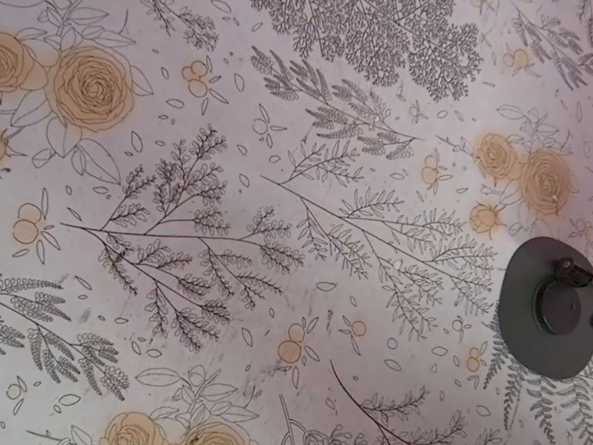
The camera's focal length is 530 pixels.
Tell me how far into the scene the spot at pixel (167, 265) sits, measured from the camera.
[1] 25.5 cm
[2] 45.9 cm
1
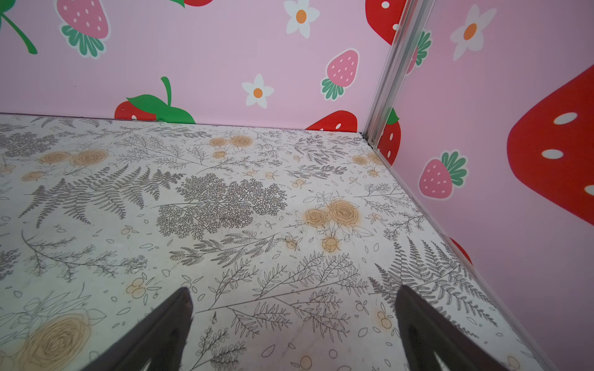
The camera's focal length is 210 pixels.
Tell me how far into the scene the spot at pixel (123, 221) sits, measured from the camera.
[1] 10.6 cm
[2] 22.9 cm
2
